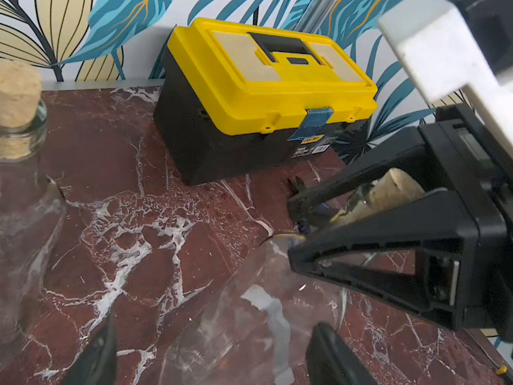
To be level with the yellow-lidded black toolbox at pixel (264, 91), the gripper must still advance 0.341 metres.
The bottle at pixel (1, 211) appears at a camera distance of 0.169 metres.
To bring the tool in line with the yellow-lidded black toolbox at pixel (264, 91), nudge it right.
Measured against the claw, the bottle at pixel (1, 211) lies left.
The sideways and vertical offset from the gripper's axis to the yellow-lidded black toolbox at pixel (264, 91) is 0.062 metres to the right and 0.050 metres down.
